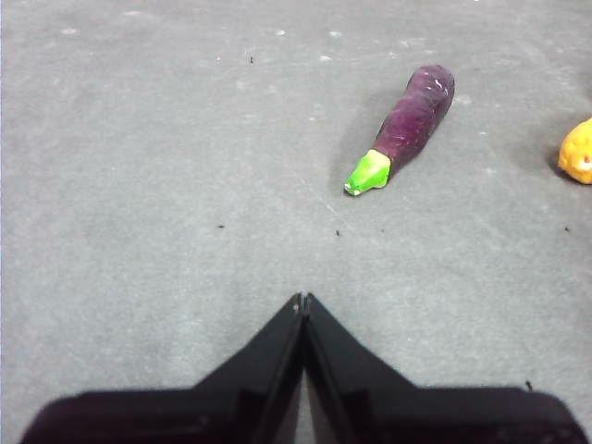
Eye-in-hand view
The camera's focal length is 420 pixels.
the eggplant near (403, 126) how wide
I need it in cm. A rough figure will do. Maybe 4 centimeters.
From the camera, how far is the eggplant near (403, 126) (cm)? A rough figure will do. Maybe 30 centimeters.
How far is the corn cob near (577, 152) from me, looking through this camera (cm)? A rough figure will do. The corn cob near (577, 152) sits about 29 centimeters away.
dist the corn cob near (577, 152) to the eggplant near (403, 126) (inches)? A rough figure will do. They're about 5 inches apart.
